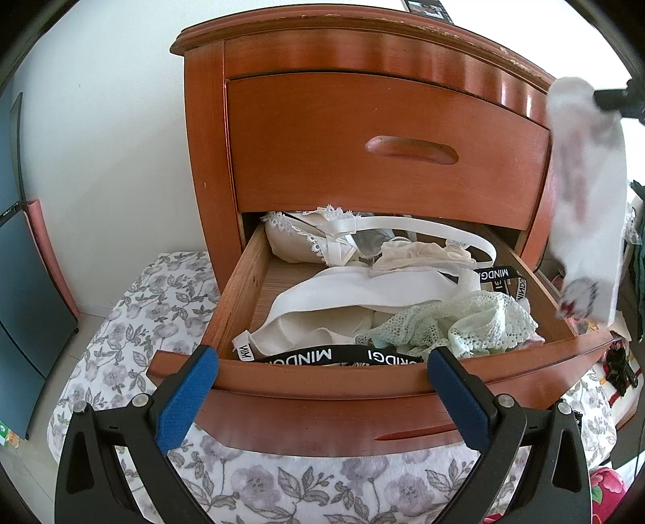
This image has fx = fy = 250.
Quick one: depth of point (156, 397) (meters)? about 0.063 meters
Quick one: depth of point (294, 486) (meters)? about 0.245 meters
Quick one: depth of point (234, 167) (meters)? about 0.233 meters
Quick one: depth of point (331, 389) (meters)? about 0.106 meters
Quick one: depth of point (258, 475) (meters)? about 0.255 meters
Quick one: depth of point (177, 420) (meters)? about 0.063 meters
